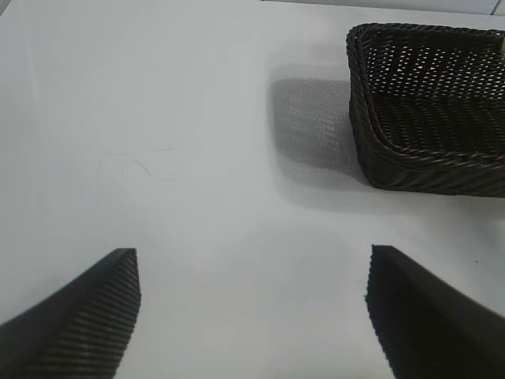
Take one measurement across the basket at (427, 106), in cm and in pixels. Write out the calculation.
Physical span ≈ 19.4 cm
Edges: (425, 25), (425, 191)
Span in the image = 191 − 25 = 166 px
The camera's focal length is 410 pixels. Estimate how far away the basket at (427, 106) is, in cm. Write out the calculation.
Distance = focal length × physical span ÷ span in the image = 410 × 19.4 ÷ 166 = 47.9 cm
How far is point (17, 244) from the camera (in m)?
0.37
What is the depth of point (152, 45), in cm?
56.9
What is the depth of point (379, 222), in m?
0.42
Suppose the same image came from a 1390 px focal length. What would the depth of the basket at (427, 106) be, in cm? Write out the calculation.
Distance = focal length × physical span ÷ span in the image = 1390 × 19.4 ÷ 166 = 162.4 cm
